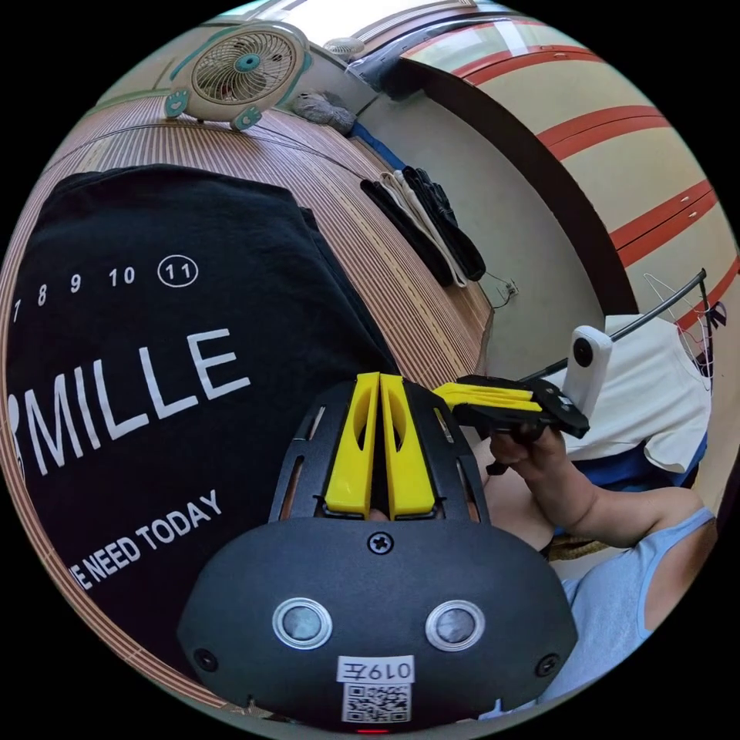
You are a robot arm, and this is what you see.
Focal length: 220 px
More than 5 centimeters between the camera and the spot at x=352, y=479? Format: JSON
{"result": true}
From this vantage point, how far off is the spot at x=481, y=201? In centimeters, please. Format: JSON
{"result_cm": 112.4}
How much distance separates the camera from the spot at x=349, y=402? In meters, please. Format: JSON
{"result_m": 0.101}
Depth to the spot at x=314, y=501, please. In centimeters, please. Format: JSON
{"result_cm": 6.1}
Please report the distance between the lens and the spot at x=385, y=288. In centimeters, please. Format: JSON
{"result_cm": 35.4}
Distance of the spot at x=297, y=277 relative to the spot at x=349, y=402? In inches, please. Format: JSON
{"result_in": 6.1}
